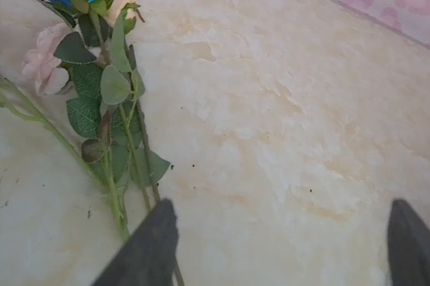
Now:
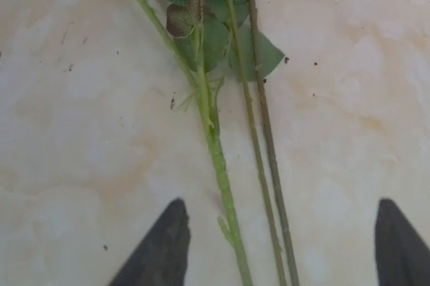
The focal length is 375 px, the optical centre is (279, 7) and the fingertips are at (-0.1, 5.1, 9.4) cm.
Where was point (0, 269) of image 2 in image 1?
out of view
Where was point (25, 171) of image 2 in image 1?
out of view
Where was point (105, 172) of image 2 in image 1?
[38, 276]
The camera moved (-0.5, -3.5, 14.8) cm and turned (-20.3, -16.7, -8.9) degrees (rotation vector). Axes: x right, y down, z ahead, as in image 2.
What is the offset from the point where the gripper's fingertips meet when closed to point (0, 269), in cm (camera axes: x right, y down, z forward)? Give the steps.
In image 1: out of view, so can't triangulate
Depth ≈ 17.4 cm
Right of the camera ≈ -12.9 cm
Down from the camera ≈ 11.4 cm
From the fingertips = (right, down, depth) - fingertips = (-12.9, 11.4, 17.4) - (-0.1, 5.1, 9.4) = (-12.8, 6.3, 8.0) cm
Between the fingers? no
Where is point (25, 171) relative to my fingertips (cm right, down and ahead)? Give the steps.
In image 1: out of view, so can't triangulate
Depth ≈ 18.9 cm
Right of the camera ≈ -12.8 cm
Down from the camera ≈ 7.7 cm
From the fingertips = (right, down, depth) - fingertips = (-12.8, 7.7, 18.9) - (-0.1, 5.1, 9.4) = (-12.7, 2.6, 9.5) cm
Between the fingers? no
